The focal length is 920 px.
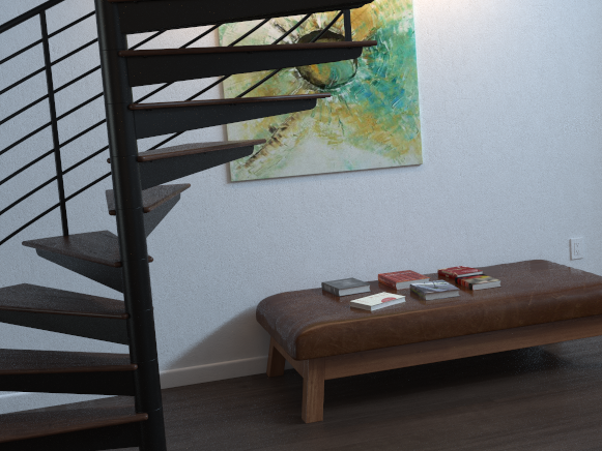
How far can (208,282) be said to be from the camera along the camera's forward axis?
16.2 feet

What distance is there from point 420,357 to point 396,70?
1.65 m

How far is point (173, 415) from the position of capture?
4.49 meters

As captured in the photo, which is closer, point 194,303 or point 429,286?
point 429,286

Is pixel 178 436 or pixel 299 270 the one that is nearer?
pixel 178 436

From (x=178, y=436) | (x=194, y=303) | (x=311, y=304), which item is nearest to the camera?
(x=178, y=436)

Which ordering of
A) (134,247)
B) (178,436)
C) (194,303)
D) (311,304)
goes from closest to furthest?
(134,247)
(178,436)
(311,304)
(194,303)

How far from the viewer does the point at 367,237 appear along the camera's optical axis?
202 inches

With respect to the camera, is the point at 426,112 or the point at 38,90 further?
the point at 426,112

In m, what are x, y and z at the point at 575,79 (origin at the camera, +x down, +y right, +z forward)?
(-0.87, 1.63, 5.35)

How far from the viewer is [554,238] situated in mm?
5427

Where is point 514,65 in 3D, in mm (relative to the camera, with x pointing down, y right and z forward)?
(-928, 1237, 5242)

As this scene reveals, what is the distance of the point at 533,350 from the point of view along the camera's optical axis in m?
5.05

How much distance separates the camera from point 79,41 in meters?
4.66

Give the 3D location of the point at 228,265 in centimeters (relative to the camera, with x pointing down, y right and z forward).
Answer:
(21, -39, 496)

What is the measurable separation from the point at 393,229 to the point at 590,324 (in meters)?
1.22

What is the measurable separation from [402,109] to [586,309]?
4.91ft

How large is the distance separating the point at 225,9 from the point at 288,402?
2092mm

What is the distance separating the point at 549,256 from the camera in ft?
17.8

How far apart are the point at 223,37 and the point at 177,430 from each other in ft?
6.57

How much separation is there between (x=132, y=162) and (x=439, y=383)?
2114 millimetres

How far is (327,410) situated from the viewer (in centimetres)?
436

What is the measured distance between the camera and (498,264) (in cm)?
536
